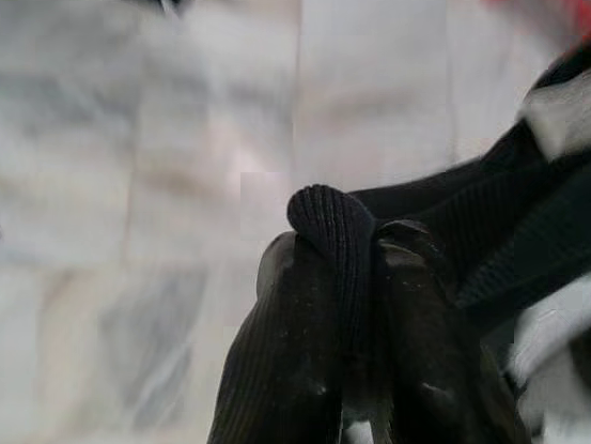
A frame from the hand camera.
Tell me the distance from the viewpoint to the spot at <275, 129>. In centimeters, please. 82.0 cm.
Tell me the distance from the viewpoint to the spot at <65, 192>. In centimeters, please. 77.6 cm.
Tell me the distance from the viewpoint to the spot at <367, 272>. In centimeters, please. 7.6 cm.
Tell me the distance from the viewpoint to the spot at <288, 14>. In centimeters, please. 89.0 cm.
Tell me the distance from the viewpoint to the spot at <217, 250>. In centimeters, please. 75.0 cm.
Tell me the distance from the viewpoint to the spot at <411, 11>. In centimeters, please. 92.0 cm.
